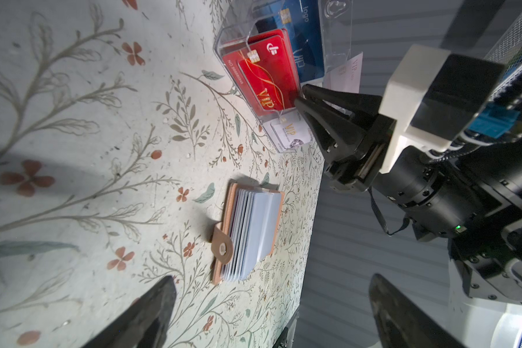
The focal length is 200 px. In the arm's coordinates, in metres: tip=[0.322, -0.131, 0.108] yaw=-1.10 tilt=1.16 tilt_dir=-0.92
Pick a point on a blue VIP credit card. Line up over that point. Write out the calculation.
Blue VIP credit card: pixel (297, 17)
Going straight down, the gripper lands at: (138, 238)
Error right in the picture ≈ 0.122 m
Error up in the picture ≈ 0.148 m
Picture right, in the arm's axes = (cos(yaw), sin(yaw)) = (cos(-1.10), sin(-1.10)) = (0.454, -0.891)
Picture up, in the arm's axes = (-sin(yaw), cos(yaw)) = (0.891, 0.454)
Move = error right · picture right + error up · picture up = 0.122 · (0.454, -0.891) + 0.148 · (0.891, 0.454) = (0.187, -0.042) m
Goal = tip + move = (0.322, -0.131) + (0.187, -0.042) = (0.509, -0.173) m
Distance to move = √(0.187² + (-0.042)²) = 0.192 m
Lined up before moving (within 0.02 m)? 0.192 ≥ 0.02, so no
